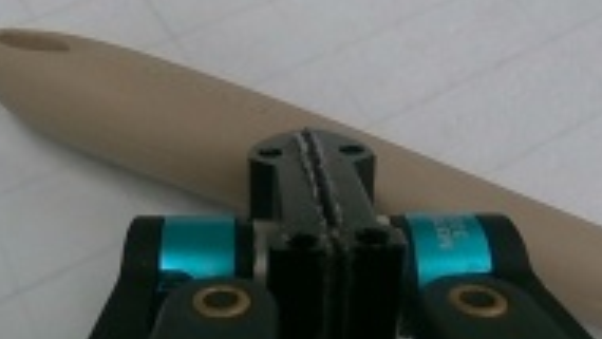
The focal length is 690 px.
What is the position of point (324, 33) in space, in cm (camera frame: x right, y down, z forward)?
(0.5, -2.9, 14.7)

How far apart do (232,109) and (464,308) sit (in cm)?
4.7

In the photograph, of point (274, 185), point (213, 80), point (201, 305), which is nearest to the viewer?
point (201, 305)

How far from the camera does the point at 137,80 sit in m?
0.10

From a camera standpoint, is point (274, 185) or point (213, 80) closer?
point (274, 185)

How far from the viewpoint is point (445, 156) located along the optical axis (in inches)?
5.21

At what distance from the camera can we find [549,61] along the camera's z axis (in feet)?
0.48

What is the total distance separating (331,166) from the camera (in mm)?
87

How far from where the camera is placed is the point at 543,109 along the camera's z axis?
14.0 cm

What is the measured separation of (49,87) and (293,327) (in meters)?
0.06

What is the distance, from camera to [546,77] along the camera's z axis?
0.476ft

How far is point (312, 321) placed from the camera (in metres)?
0.07

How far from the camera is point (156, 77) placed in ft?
0.35

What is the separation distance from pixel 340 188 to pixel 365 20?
7.7 centimetres

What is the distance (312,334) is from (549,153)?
78 mm

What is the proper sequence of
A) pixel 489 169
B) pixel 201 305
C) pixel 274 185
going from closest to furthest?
pixel 201 305, pixel 274 185, pixel 489 169

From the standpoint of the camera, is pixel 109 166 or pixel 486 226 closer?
pixel 486 226

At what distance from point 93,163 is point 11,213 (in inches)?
0.68

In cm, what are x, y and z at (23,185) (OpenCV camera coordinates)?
(-5.1, 0.3, 12.1)

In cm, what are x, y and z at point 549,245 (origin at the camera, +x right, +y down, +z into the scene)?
(3.3, 1.0, 9.5)

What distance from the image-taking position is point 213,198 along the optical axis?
105mm

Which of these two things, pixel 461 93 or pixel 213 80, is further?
pixel 461 93
